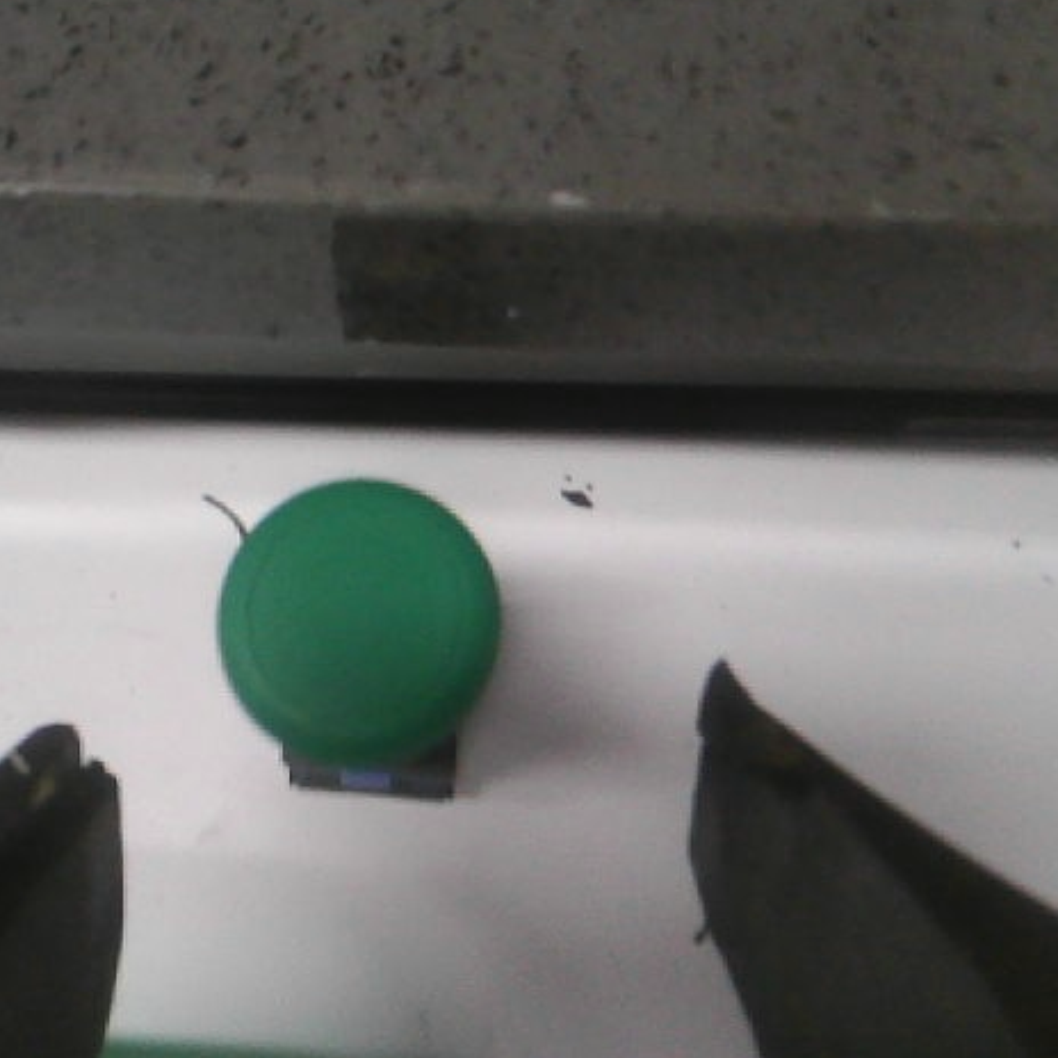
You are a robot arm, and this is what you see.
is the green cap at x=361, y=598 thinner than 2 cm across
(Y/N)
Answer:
N
